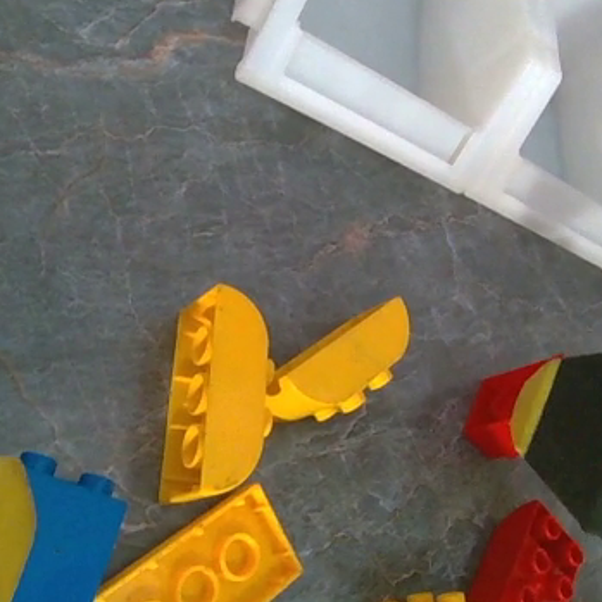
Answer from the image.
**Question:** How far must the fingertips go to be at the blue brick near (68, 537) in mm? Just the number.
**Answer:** 105

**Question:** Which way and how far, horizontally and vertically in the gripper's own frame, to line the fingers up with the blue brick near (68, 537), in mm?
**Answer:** left: 70 / down: 64

